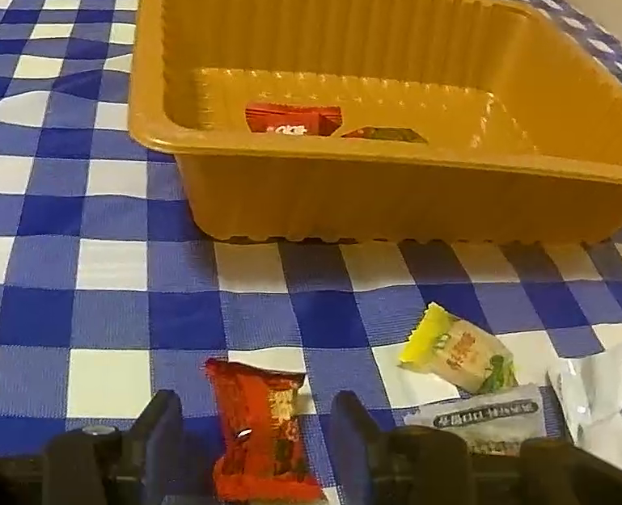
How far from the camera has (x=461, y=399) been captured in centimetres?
20.2

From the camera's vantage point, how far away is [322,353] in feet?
0.724

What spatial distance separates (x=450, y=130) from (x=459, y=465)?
12.09 inches

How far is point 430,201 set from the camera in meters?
0.246

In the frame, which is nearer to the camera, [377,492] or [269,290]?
[377,492]

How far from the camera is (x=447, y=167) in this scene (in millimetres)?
225

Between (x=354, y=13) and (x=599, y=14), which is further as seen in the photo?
(x=599, y=14)

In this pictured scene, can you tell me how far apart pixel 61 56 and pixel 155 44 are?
142 millimetres

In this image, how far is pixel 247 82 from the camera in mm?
364

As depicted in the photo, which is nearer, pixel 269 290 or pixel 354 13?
pixel 269 290

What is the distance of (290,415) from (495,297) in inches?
4.90

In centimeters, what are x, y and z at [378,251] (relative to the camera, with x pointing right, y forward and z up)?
(3.0, 26.7, 0.0)

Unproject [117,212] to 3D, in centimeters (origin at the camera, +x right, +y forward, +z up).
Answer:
(-8.3, 25.1, 1.8)

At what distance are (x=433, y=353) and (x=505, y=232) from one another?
0.294ft

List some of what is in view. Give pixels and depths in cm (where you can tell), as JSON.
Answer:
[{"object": "white packet", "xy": [599, 393], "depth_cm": 20.0}, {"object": "orange tray", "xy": [404, 198], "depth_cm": 24.2}, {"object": "yellow snack", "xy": [454, 351], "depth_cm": 21.8}, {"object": "red packet", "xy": [294, 122]}, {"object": "red candy", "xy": [263, 431], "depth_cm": 17.3}]

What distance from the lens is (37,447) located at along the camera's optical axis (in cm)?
16.5

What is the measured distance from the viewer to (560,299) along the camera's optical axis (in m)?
0.268

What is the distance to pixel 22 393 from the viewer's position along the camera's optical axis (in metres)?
0.177
